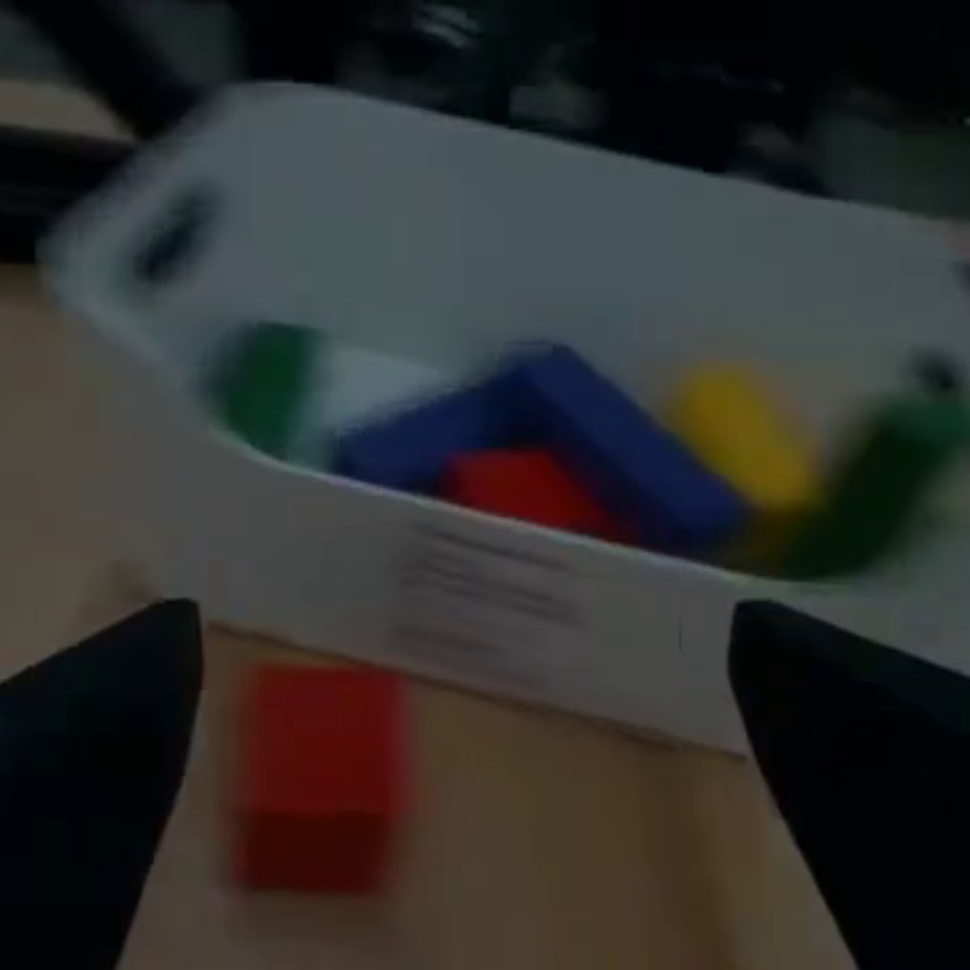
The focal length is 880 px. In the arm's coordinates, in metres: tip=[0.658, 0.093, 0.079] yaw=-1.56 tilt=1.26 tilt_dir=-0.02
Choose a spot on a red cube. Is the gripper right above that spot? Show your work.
Red cube: pixel (313, 771)
Going straight down, the gripper lands at: (400, 926)
Error right in the image ≈ -0.019 m
Error up in the image ≈ 0.012 m
Image right, in the arm's axes = (cos(yaw), sin(yaw)) = (cos(-1.56), sin(-1.56)) = (0.011, -1.000)
Image up, in the arm's axes = (-sin(yaw), cos(yaw)) = (1.000, 0.011)
Move = error right * image right + error up * image up = -0.019 * (0.011, -1.000) + 0.012 * (1.000, 0.011) = (0.012, 0.019) m
Goal = tip + move = (0.658, 0.093) + (0.012, 0.019) = (0.670, 0.112) m
Length of the move = sqrt(0.012^2 + 0.019^2) = 0.022 m
Lined up (within 0.02 m)? 0.022 >= 0.02, so no
